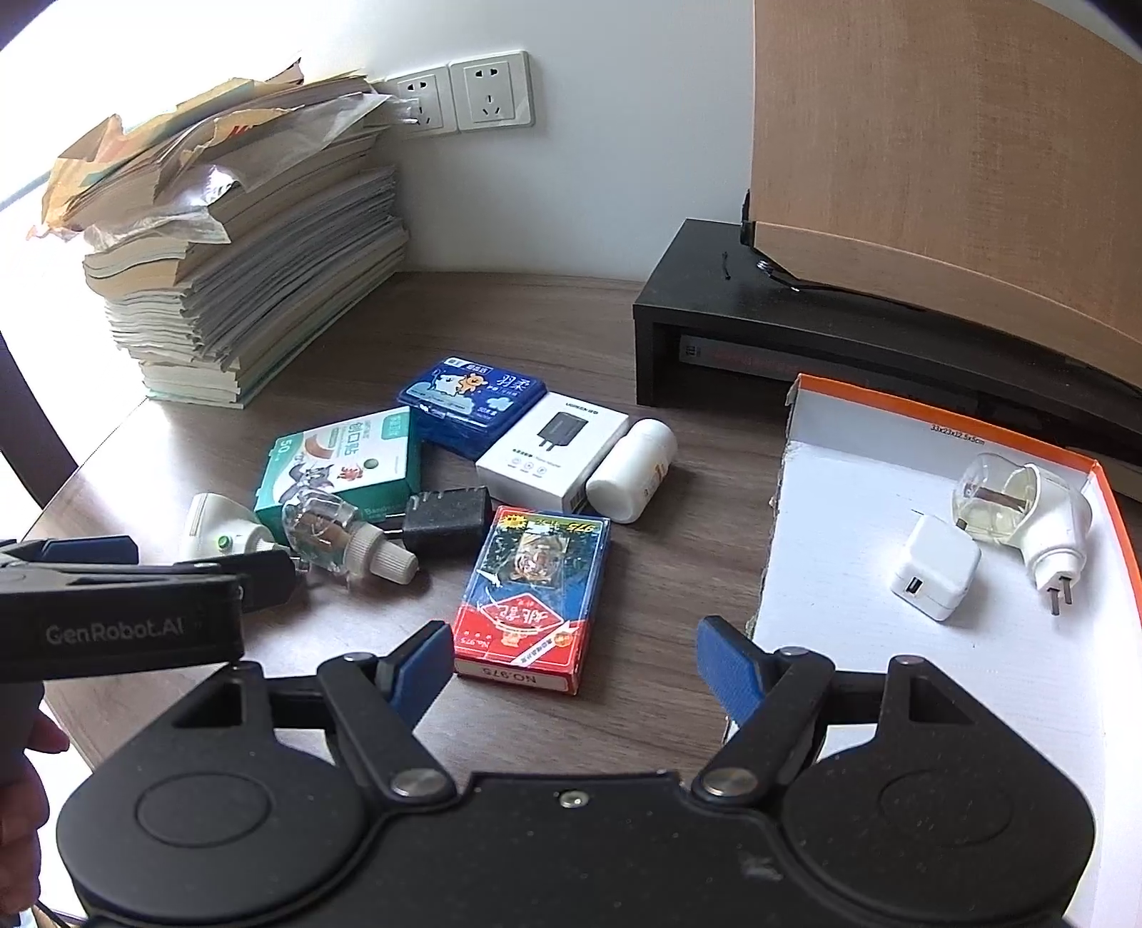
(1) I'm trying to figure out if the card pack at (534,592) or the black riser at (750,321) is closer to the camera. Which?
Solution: Pretty sure it's the card pack.
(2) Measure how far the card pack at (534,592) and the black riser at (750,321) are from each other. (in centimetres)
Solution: Around 19.3 cm, point to point.
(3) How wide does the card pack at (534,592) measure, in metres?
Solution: About 0.059 m.
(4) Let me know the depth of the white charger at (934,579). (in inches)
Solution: Depth: 8.1 in.
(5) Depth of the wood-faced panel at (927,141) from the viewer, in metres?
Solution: About 0.226 m.
